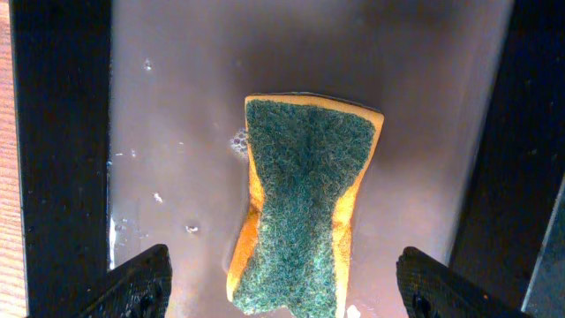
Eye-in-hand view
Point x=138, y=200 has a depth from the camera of 15.0 cm.
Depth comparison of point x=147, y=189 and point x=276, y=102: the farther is point x=147, y=189.
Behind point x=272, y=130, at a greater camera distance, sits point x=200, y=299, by 4.7 cm.
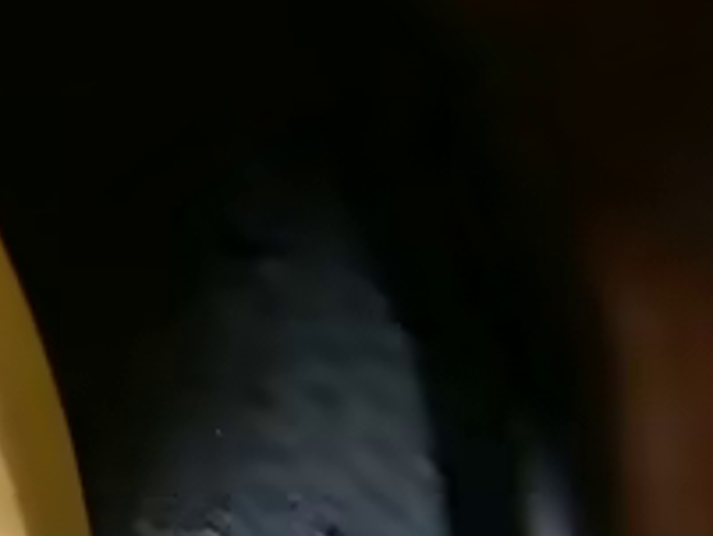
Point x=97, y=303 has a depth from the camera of 15.2 cm.
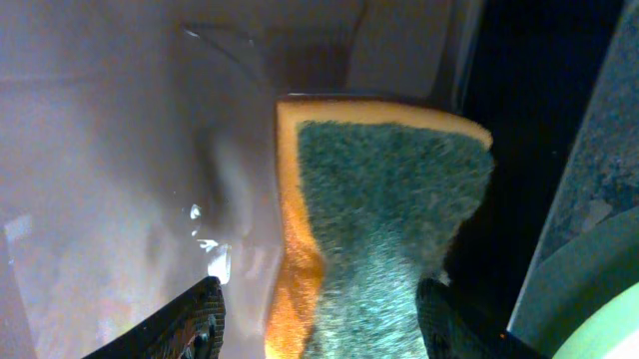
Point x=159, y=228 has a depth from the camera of 11.0 cm.
